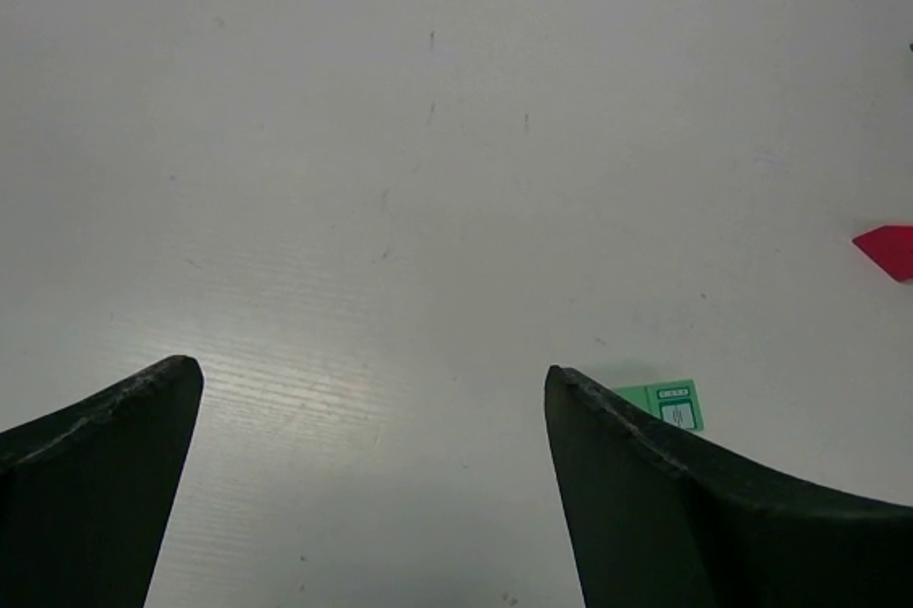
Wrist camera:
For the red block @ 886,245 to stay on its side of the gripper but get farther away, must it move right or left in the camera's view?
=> Right.
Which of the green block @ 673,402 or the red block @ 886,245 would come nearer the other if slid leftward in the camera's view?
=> The red block.
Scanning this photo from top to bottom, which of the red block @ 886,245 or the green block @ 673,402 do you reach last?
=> The green block.
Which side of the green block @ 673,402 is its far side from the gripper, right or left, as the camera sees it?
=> Right.
